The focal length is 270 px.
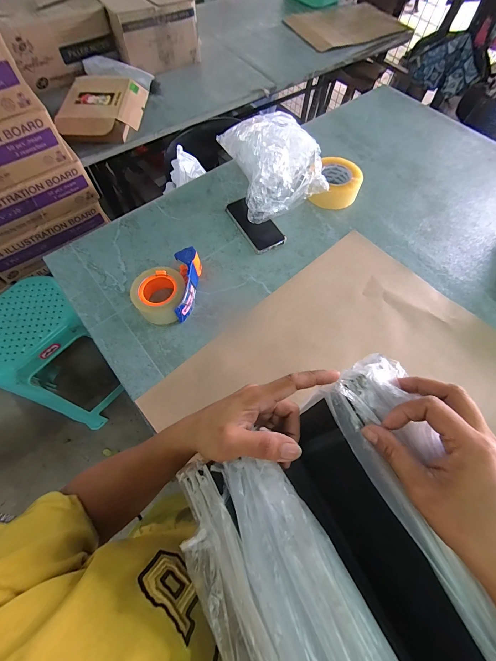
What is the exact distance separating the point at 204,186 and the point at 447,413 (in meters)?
0.76

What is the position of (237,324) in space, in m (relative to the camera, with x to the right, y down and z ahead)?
(-0.022, -0.012, 0.558)

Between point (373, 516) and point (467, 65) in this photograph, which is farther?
point (467, 65)

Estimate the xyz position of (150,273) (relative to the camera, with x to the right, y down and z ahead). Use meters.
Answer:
(-0.195, -0.114, 0.550)

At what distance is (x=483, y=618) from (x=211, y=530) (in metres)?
0.19

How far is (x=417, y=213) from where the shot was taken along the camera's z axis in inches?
27.46

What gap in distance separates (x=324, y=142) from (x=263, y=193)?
36.5cm

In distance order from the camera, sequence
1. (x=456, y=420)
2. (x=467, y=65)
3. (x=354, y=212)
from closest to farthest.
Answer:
(x=456, y=420), (x=354, y=212), (x=467, y=65)

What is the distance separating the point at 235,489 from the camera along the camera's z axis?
0.21m

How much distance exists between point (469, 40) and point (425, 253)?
162.0 centimetres

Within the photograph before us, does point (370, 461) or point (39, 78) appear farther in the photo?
point (39, 78)

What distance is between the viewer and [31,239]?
95.0 cm

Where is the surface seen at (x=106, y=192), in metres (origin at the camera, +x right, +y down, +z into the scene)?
(-0.651, -0.633, 1.256)

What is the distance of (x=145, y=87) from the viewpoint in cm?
115.4

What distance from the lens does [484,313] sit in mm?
579

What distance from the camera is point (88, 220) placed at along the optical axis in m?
1.02

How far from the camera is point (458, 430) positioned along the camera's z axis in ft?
0.59

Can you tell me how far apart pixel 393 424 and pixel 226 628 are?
7.11 inches

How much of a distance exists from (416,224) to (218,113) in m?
0.98

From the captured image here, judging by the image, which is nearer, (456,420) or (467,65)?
(456,420)

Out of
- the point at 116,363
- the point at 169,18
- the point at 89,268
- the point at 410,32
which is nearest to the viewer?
the point at 116,363

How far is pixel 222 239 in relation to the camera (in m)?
0.66

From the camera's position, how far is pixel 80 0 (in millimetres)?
1177
